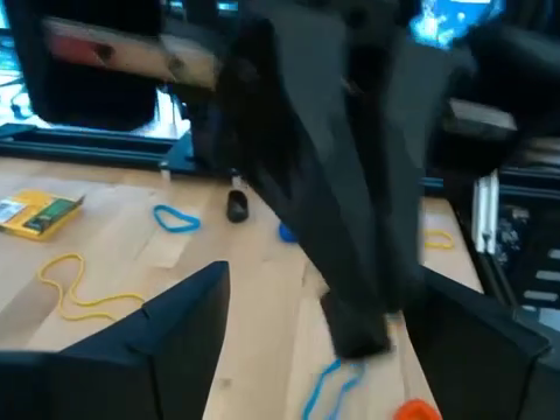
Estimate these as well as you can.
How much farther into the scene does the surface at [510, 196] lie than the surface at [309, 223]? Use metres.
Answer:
0.420 meters.
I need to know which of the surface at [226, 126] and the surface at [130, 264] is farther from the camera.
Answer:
The surface at [130, 264].
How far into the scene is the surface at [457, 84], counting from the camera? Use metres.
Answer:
0.124 meters.
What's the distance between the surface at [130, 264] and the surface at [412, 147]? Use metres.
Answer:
0.380 meters.
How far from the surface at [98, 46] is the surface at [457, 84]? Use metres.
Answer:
0.113 meters.
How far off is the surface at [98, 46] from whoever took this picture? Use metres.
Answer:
0.111 meters.
